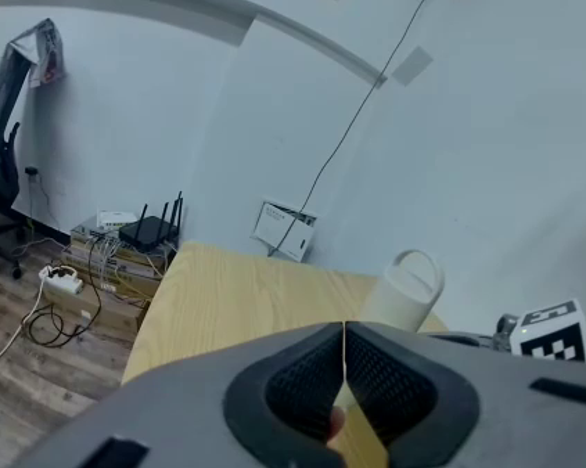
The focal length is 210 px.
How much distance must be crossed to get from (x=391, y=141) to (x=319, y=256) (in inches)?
27.01

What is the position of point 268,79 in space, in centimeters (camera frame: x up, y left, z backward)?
(64.6, 13.2, -76.2)

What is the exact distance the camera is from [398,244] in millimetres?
656

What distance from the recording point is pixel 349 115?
0.869 m

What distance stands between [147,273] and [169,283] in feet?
2.514

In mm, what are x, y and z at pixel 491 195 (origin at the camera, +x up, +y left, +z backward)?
(88, -483, -366)

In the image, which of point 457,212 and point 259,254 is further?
point 259,254

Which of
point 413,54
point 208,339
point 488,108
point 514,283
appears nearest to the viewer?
point 208,339

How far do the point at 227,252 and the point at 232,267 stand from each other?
0.172 feet

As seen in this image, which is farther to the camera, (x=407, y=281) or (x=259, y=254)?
(x=259, y=254)

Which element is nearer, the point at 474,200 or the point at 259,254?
the point at 474,200

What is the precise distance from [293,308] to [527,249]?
49.9 cm

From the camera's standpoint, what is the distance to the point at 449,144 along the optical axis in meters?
0.505

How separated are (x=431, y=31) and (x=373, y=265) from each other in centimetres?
113.4

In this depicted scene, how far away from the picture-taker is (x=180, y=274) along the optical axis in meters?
0.337

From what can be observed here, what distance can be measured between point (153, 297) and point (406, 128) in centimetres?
135.9

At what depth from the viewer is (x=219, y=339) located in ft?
0.847

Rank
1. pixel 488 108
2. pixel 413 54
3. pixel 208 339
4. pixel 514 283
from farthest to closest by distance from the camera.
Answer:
1. pixel 413 54
2. pixel 488 108
3. pixel 514 283
4. pixel 208 339

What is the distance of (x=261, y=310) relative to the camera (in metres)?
0.330

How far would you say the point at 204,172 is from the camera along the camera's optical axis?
2.988 feet

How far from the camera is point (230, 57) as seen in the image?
768 millimetres

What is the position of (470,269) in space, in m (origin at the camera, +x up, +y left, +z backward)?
(-0.098, -0.428, -0.397)

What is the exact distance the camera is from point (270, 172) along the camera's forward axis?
3.122ft
